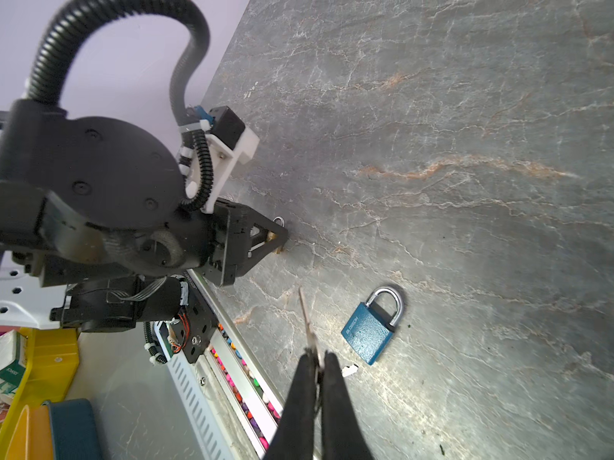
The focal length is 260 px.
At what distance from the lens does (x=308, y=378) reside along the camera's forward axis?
79 millimetres

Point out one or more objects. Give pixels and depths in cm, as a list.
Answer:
- key [307, 314]: 28.6 cm

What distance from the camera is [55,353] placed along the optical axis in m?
0.58

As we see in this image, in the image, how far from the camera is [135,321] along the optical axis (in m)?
0.35

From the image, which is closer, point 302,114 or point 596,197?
point 596,197

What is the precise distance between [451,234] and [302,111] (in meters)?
0.25

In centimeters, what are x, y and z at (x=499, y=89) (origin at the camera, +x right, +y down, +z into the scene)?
(16.9, -11.6, 21.7)

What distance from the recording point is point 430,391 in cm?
20.6

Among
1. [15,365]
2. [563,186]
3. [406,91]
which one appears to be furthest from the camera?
[15,365]

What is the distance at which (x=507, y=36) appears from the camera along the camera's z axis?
0.22m

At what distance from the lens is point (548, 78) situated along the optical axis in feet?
0.65

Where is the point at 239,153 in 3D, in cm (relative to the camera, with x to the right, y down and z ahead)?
(-6.5, -6.9, 24.8)

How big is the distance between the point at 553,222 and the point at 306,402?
0.704 ft

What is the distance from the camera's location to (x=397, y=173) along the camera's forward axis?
0.844 feet

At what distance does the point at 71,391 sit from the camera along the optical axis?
599 millimetres

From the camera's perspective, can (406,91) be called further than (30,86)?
Yes

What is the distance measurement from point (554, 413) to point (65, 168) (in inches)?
11.95

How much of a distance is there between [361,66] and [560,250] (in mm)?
270
